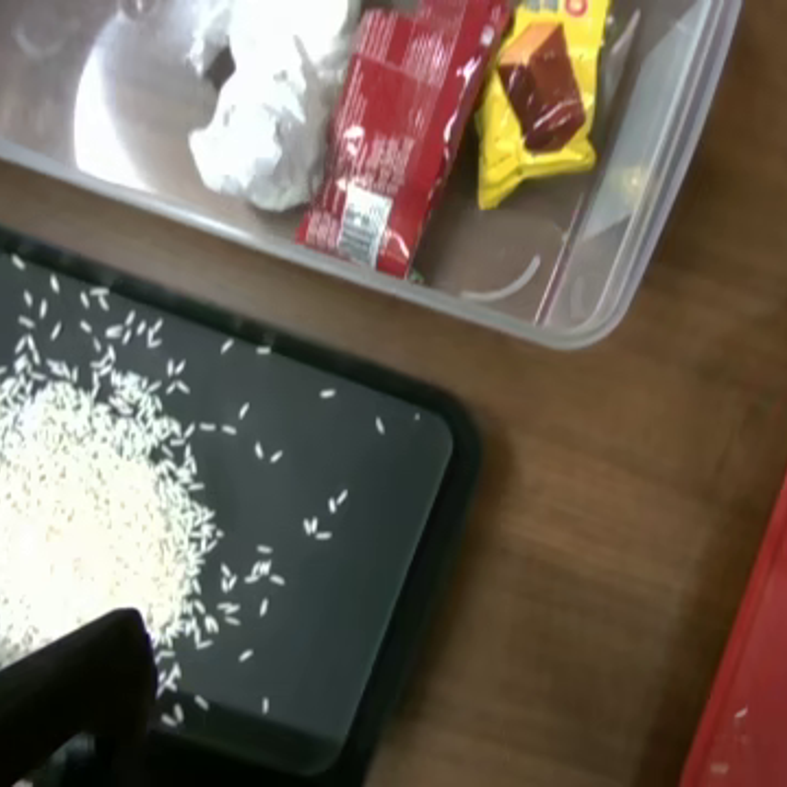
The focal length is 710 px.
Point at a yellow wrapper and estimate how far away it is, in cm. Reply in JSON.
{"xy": [541, 86], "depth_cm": 26.6}
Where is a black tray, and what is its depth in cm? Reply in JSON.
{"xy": [353, 621], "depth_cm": 30.1}
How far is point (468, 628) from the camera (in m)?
0.309
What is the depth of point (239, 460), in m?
0.296
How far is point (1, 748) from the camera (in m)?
0.067
